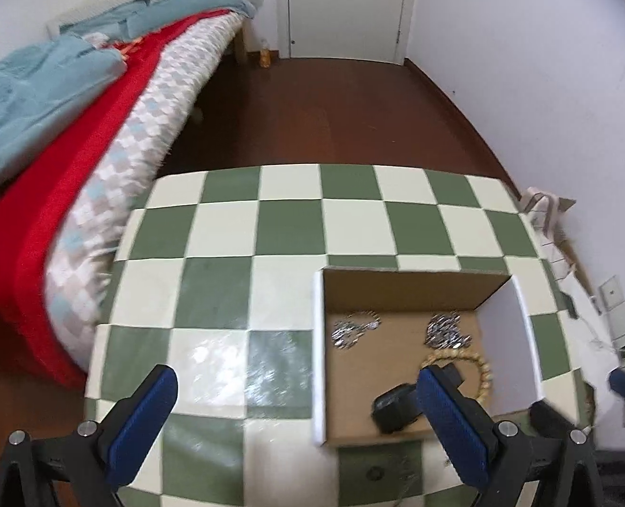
Q1. Find the real distance, not the image one, between the spot at (156, 346) and the spot at (121, 490). Tell me briefly.
A1. 5.8 in or so.

Q2. Estimate the distance between the camera and the spot at (156, 346). Tell me briefly.
A2. Roughly 9.1 in.

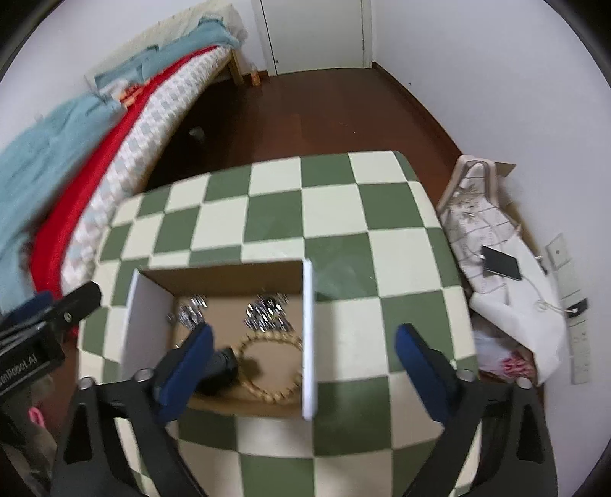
Q3. Find the real distance, not the image one, between the spot at (217, 122) and the spot at (455, 317). Tell me briefly.
A3. 63.0 in or so.

Q4. Estimate the distance between the camera and the spot at (446, 319). Tell me briefly.
A4. Roughly 8.2 in.

